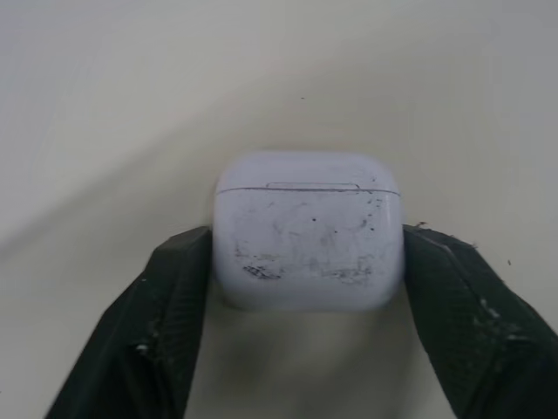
What's the white earbud case's width?
=> 1.9in
The white earbud case — depth?
=> 3.2in
